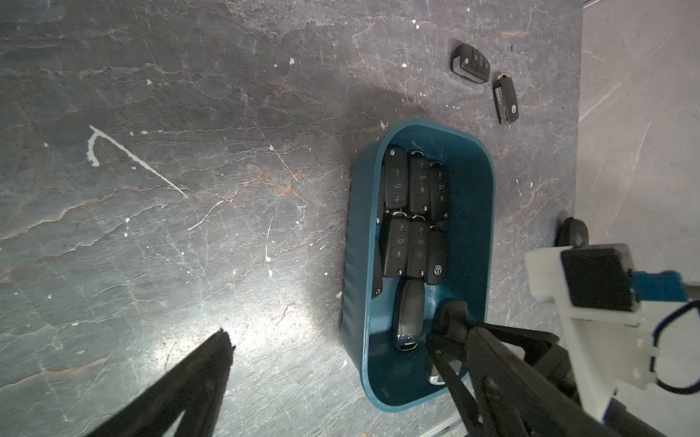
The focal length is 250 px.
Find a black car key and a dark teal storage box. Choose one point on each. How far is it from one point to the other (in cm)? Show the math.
Black car key: pixel (409, 304), depth ≈ 28.4 cm
Dark teal storage box: pixel (397, 387), depth ≈ 24.1 cm
Gap in the image plane ≈ 6.6 cm
Depth gap = 28.4 - 24.1 = 4.3 cm
Straight-line distance = √(gap in the image plane² + depth gap²) = √(6.6² + 4.3²) = 7.9 cm
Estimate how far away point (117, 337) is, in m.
0.175
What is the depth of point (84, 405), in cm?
16.8
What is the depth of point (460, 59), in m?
0.313
